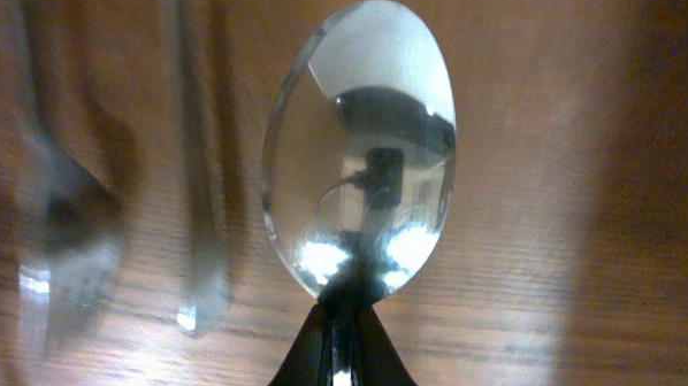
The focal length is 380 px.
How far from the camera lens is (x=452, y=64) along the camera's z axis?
10.8cm

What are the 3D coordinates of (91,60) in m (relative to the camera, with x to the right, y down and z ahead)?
(-0.079, -0.042, 0.116)

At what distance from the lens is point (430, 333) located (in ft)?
0.407

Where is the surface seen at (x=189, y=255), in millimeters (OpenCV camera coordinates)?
(-52, 21, 125)

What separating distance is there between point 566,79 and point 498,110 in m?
0.021

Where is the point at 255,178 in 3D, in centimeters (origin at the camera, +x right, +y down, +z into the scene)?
(-2.8, -0.5, 11.9)

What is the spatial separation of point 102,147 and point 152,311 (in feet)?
0.190

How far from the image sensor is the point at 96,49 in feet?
0.378

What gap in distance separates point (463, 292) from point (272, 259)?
6.3 centimetres

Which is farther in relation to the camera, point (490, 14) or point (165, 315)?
point (165, 315)

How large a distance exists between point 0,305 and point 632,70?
8.70 inches

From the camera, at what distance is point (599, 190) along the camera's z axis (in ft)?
0.366

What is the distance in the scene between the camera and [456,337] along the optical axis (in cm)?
12.4

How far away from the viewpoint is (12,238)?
0.129 m

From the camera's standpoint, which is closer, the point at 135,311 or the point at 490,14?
the point at 490,14

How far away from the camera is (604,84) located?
0.347 ft

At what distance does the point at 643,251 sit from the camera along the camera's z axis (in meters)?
0.114

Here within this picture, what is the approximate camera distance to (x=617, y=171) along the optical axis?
11.0cm

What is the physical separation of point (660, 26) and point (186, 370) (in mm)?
184

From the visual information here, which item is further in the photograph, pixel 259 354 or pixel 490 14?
pixel 259 354
